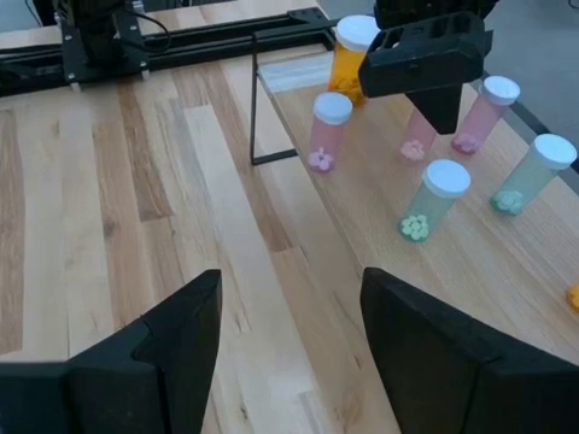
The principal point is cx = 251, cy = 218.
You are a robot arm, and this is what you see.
Q1. Using the camera's axis convention (x right, y down, z forward), give the vector in inches that goes from the gripper's fingertips to the white-capped pink bottle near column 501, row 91.
A1. 6.8, -4.5, 7.1

